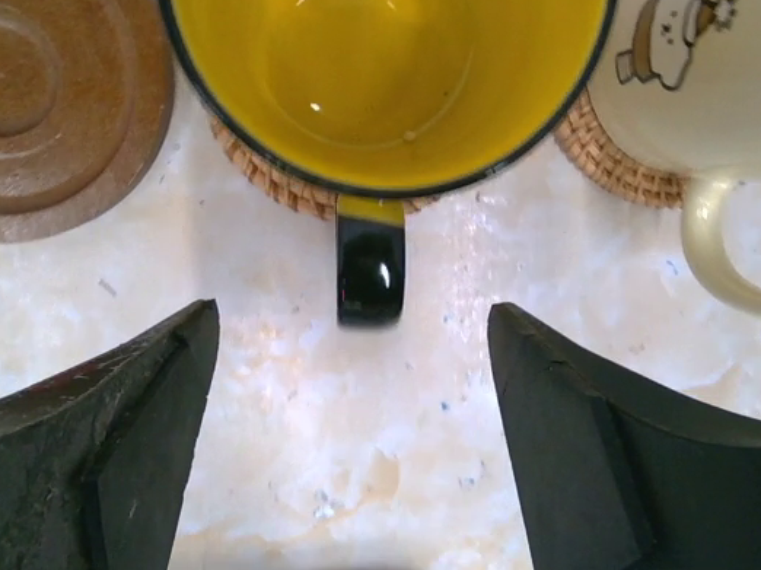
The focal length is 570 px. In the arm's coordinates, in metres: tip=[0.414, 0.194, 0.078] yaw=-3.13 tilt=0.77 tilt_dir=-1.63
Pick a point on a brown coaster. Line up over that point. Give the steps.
Brown coaster: at (40, 85)
Spot straight below the gripper: (354, 313)
Gap right in the picture ≈ -0.099 m
Gap up in the picture ≈ 0.064 m
Picture right, in the arm's axes = (cos(yaw), sin(yaw)) = (cos(-3.13), sin(-3.13)) = (-1.000, -0.012)
Picture up, in the arm's axes = (-sin(yaw), cos(yaw)) = (0.012, -1.000)
Move = gap right · picture right + gap up · picture up = -0.099 · (-1.000, -0.012) + 0.064 · (0.012, -1.000) = (0.100, -0.063) m
New position = tip + move = (0.414, 0.194) + (0.100, -0.063) = (0.514, 0.131) m
Length of the move = √(0.100² + (-0.063)²) = 0.118 m
Already lined up (within 0.02 m)? 0.118 ≥ 0.02, so no
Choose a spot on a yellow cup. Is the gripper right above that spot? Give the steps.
Yellow cup: at (389, 35)
Spot straight below the gripper: (354, 313)
Gap right in the picture ≈ 0.014 m
Gap up in the picture ≈ 0.082 m
Picture right, in the arm's axes = (cos(yaw), sin(yaw)) = (cos(-3.13), sin(-3.13)) = (-1.000, -0.012)
Picture up, in the arm's axes = (-sin(yaw), cos(yaw)) = (0.012, -1.000)
Move = gap right · picture right + gap up · picture up = 0.014 · (-1.000, -0.012) + 0.082 · (0.012, -1.000) = (-0.013, -0.082) m
New position = tip + move = (0.414, 0.194) + (-0.013, -0.082) = (0.401, 0.112) m
Length of the move = √((-0.013)² + (-0.082)²) = 0.083 m
Lined up (within 0.02 m)? 0.083 ≥ 0.02, so no
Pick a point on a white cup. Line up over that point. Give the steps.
White cup: at (713, 82)
Spot straight below the gripper: (354, 313)
Gap right in the picture ≈ 0.086 m
Gap up in the picture ≈ 0.060 m
Picture right, in the arm's axes = (cos(yaw), sin(yaw)) = (cos(-3.13), sin(-3.13)) = (-1.000, -0.012)
Picture up, in the arm's axes = (-sin(yaw), cos(yaw)) = (0.012, -1.000)
Move = gap right · picture right + gap up · picture up = 0.086 · (-1.000, -0.012) + 0.060 · (0.012, -1.000) = (-0.085, -0.061) m
New position = tip + move = (0.414, 0.194) + (-0.085, -0.061) = (0.329, 0.133) m
Length of the move = √((-0.085)² + (-0.061)²) = 0.105 m
Already lined up (within 0.02 m)? 0.105 ≥ 0.02, so no
